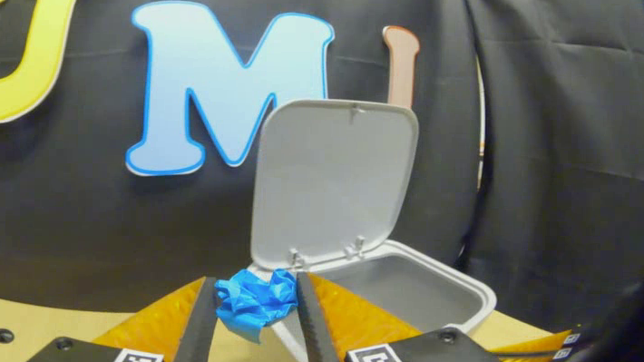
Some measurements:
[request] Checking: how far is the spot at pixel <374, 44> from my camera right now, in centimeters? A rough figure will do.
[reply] about 62 cm
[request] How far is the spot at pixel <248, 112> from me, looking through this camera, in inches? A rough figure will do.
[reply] about 18 in
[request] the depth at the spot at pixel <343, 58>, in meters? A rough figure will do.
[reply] about 0.58 m
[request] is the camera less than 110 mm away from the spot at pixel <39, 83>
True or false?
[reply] false
